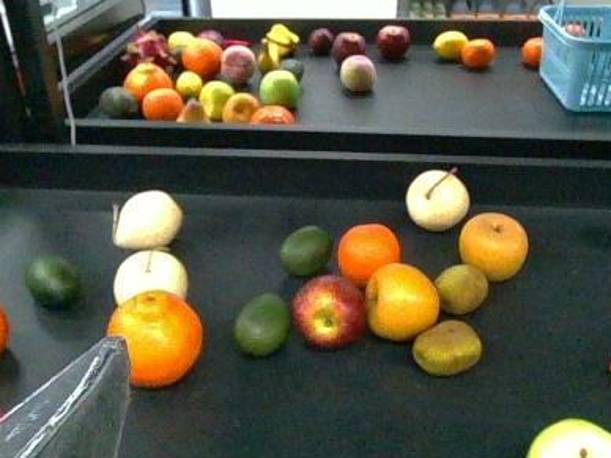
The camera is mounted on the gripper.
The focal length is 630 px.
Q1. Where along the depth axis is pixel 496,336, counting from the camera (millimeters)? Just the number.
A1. 714

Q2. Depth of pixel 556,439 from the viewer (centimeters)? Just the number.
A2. 51.6

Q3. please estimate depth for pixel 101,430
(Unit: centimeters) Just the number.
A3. 9.1

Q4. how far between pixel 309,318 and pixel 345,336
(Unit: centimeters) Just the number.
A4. 4.4

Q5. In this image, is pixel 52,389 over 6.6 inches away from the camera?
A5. no

